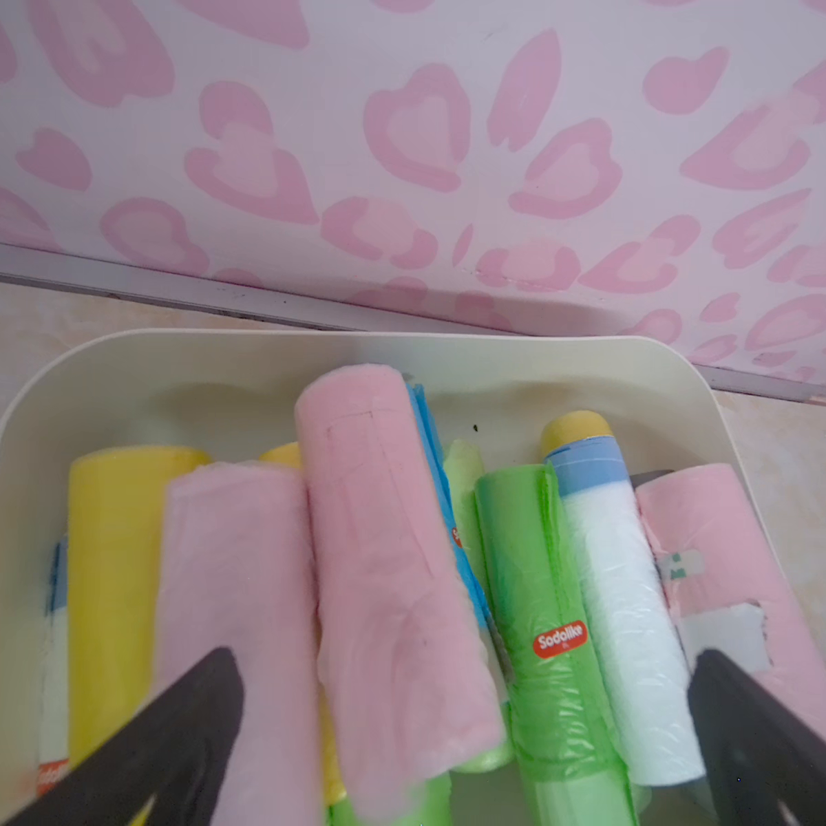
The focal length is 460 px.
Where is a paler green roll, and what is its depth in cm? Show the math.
Position in the image: (564, 738)
Endpoints: (511, 661), (592, 641)
Size in the image = sqrt((592 - 511)**2 + (661 - 641)**2) = 83 px
True size ~ 3.6 cm
Distance = focal length * true size / size in the image = 460 * 3.6 / 83 = 20.0 cm
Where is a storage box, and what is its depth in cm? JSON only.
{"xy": [201, 388], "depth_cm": 23.6}
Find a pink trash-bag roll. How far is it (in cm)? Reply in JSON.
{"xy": [238, 552], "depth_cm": 13.8}
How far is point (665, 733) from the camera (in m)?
0.197
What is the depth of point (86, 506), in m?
0.163
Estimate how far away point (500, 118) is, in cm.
23.5
